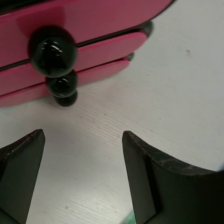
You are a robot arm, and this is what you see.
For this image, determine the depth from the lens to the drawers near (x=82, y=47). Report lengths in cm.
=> 15 centimetres
